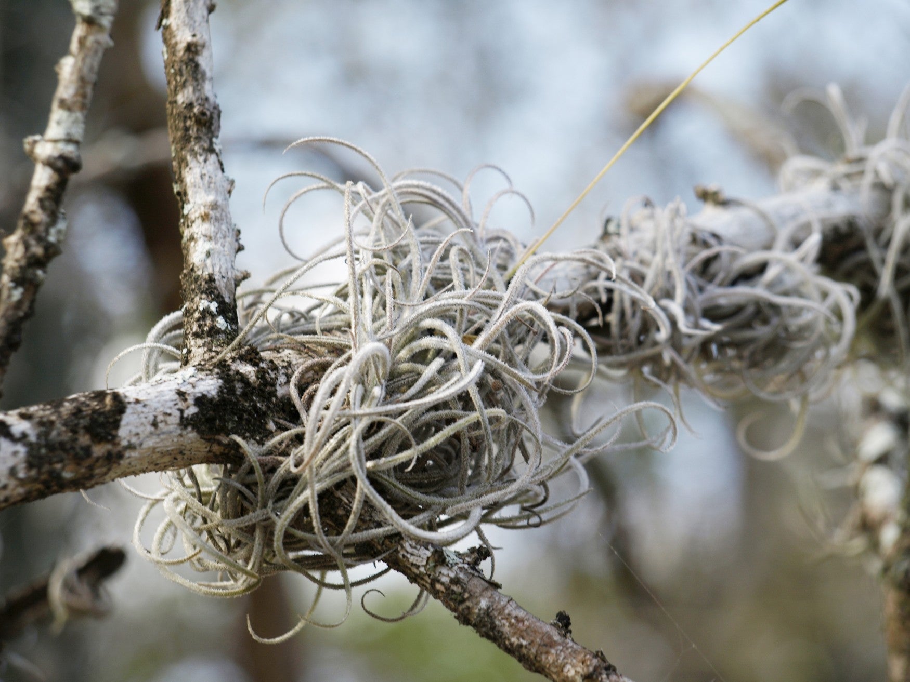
Verify: width of the clump of spanish moss at (394,393) > 4 cm? Write 1 for yes and 0 for no.
=> 1
